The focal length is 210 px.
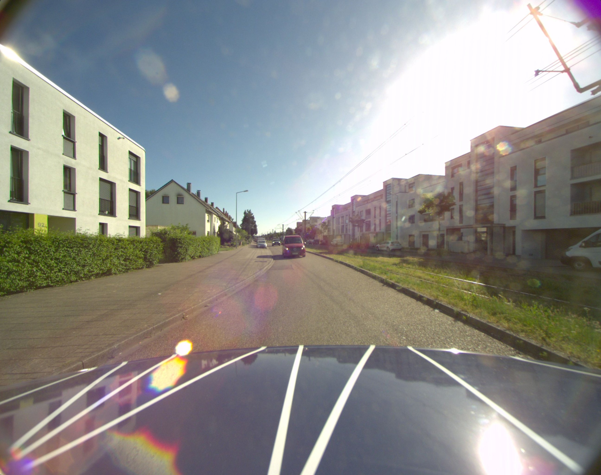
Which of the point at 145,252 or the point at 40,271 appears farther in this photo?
the point at 145,252

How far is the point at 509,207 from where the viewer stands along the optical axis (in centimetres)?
2078

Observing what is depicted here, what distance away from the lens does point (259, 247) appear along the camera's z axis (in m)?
36.6

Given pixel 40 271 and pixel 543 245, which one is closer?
pixel 40 271

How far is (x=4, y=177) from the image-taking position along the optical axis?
8.54 metres

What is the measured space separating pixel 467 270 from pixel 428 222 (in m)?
25.5

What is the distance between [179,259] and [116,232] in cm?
623

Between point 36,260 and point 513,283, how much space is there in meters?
15.5

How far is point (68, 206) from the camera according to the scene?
11.3 m

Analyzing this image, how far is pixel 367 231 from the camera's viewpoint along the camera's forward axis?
49.8 m

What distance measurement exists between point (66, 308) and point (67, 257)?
2725 millimetres

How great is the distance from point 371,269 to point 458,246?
1849cm

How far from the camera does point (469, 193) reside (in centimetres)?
2499

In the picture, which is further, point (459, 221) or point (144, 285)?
point (459, 221)

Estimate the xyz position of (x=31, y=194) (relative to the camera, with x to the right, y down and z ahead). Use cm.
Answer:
(-1216, -203, 952)

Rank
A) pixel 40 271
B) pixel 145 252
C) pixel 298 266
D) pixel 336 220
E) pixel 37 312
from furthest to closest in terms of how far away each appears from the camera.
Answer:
1. pixel 336 220
2. pixel 298 266
3. pixel 145 252
4. pixel 40 271
5. pixel 37 312

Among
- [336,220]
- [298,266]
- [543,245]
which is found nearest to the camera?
[298,266]

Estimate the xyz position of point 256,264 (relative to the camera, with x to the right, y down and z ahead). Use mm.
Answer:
(-2907, 1537, 13474)

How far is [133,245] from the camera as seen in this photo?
29.5ft

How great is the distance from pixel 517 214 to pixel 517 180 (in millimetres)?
3273

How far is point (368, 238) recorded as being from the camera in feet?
148

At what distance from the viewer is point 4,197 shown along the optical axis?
854 cm

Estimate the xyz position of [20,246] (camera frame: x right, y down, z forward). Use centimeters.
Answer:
(-716, 17, 538)
